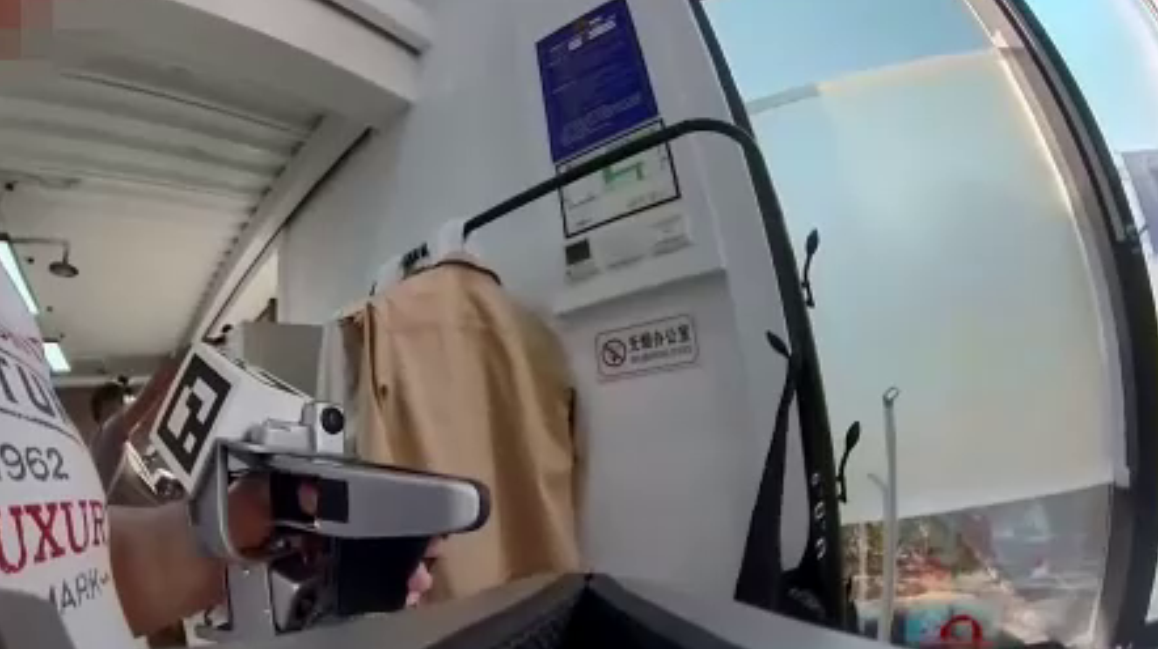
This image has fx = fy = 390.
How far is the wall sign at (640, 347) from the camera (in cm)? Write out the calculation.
Actual size ~ 24.6 cm
Opposite edges: (595, 355), (696, 338)
Apparent size = sqrt((696 - 595)**2 + (355 - 338)**2) = 102 px
Distance from the camera = focal length * actual size / apparent size = 390 * 24.6 / 102 = 94.1 cm
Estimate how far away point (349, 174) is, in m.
1.529
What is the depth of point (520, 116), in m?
1.028
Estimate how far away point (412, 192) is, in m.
1.278
